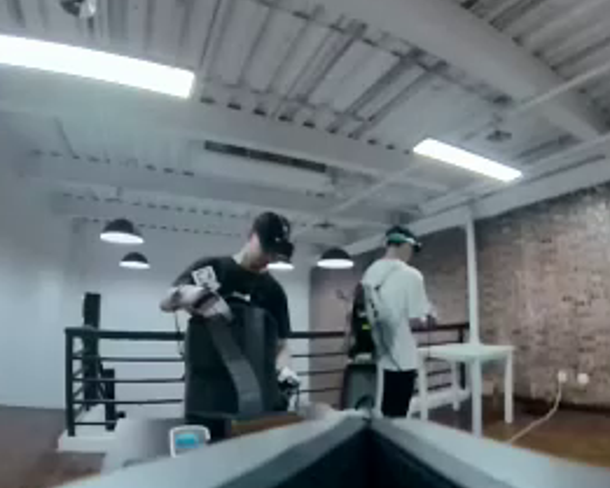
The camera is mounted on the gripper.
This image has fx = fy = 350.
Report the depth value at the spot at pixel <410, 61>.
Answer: 2380 millimetres
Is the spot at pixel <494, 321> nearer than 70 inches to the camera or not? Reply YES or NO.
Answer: NO
